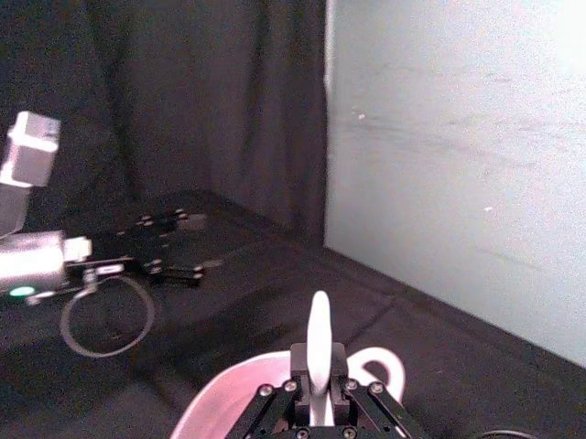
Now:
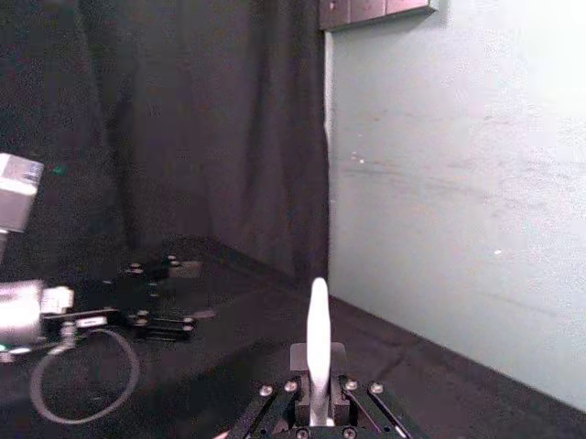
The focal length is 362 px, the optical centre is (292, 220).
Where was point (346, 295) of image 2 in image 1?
[342, 248]
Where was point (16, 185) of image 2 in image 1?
[37, 142]
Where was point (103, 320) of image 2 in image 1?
[121, 268]
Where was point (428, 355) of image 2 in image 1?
[417, 302]
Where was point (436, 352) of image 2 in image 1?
[424, 300]
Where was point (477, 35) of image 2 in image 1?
out of view
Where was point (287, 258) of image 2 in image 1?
[285, 211]
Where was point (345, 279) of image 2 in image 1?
[341, 232]
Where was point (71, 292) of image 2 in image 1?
[89, 242]
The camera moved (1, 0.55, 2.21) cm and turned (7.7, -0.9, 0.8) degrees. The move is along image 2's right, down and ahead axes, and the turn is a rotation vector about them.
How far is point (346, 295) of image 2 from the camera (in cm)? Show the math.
In image 1: (342, 248)
Lens distortion: small
With the camera's turn undone = (342, 248) rotated by (-7.7, 0.9, -0.8) degrees = (350, 297)
Shift in x = 350 - 346 = 4 px, too small to triangulate
Estimated depth ~ 97.5 cm
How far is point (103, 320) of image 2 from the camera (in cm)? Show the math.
In image 1: (121, 268)
Lens distortion: small
With the camera's turn undone = (121, 268) rotated by (-7.7, 0.9, -0.8) degrees = (124, 321)
Shift in x = 124 - 103 = 21 px
Pixels from centre = 124 - 292 = -168 px
Depth = (focal length * move right - pixels from centre * move ahead) / shift = (362 * 1 - (-168) * 2.21) / 21 = (362 - (-371.28)) / 21 = 733.28 / 21 = 34.9 cm
